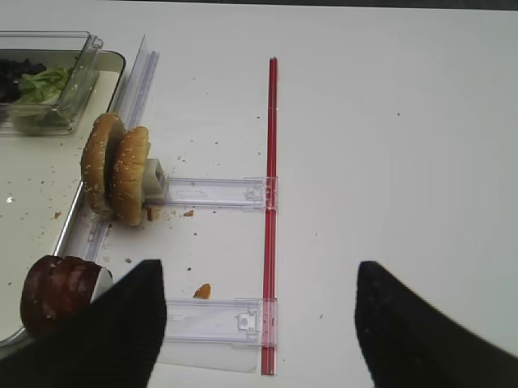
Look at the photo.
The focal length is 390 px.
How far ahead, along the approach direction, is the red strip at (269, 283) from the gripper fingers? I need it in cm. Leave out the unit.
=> 19.6
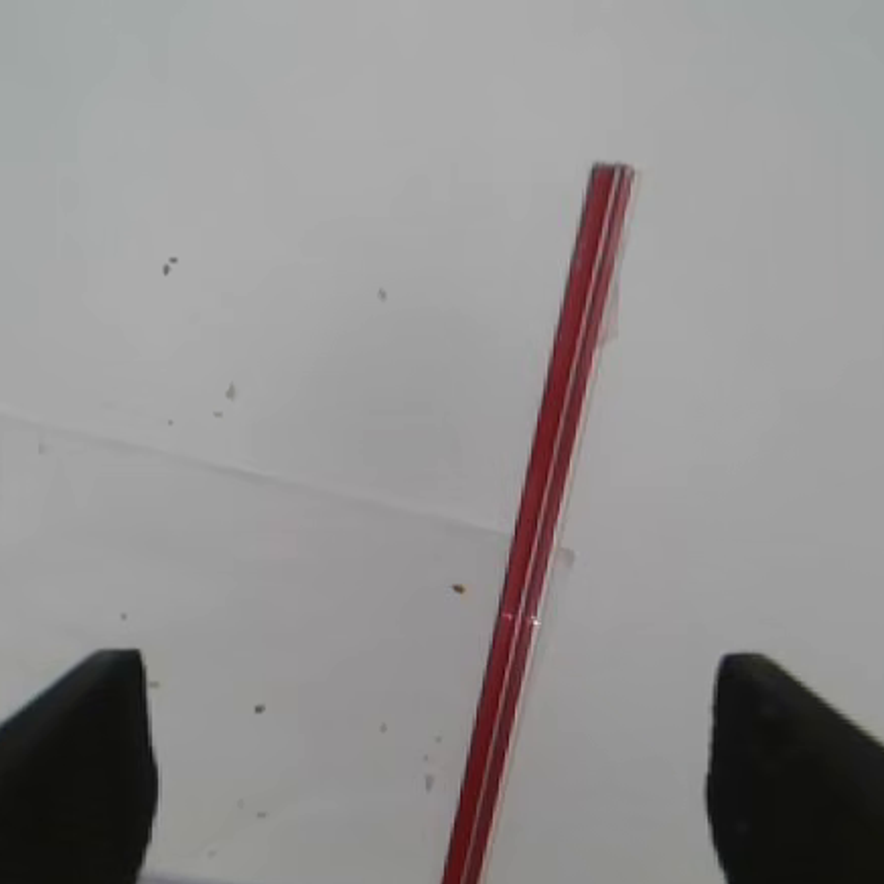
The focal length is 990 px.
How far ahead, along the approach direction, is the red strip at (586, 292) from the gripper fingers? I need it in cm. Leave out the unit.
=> 14.8
